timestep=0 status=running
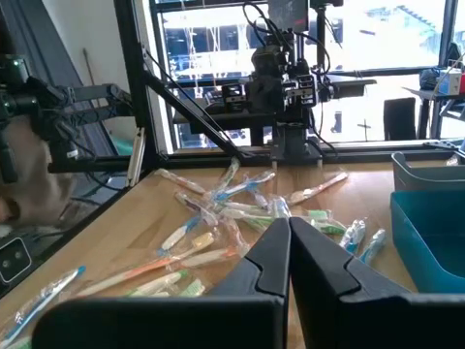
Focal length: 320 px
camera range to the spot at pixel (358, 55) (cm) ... 331.5
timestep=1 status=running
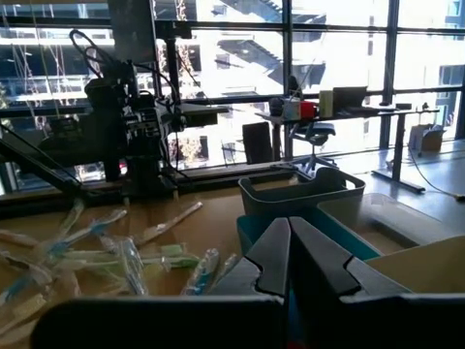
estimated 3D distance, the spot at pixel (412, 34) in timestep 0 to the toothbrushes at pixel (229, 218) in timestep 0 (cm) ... 356.5
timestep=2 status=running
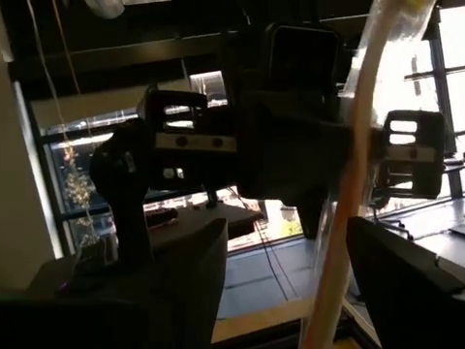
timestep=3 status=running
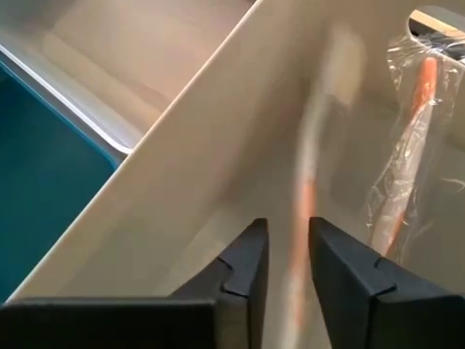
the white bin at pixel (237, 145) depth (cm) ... 14.3
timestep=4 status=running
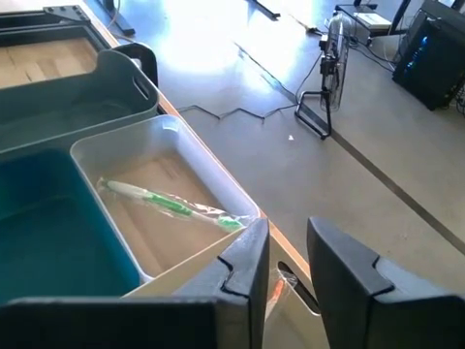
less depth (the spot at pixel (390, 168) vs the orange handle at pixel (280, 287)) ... orange handle at pixel (280, 287)
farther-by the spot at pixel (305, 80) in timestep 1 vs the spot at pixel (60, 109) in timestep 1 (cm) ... 55.3
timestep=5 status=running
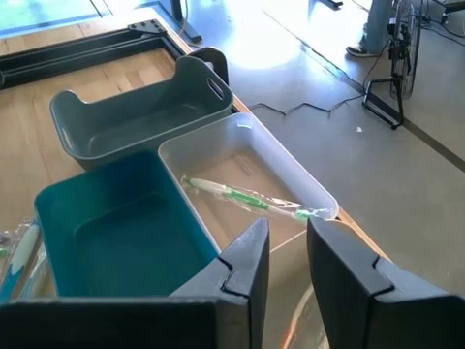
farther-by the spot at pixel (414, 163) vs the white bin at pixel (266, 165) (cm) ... 113.9
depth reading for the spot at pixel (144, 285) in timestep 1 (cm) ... 40.4
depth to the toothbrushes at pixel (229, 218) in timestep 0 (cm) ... 49.4
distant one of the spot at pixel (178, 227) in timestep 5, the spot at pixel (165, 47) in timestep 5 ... spot at pixel (165, 47) in timestep 5
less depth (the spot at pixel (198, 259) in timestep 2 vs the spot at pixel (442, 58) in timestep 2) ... spot at pixel (198, 259) in timestep 2
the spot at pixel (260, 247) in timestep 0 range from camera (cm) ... 7.9
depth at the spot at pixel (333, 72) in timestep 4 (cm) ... 174.5
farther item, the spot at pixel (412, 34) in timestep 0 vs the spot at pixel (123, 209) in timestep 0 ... spot at pixel (412, 34) in timestep 0
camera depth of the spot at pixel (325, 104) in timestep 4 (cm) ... 179.2
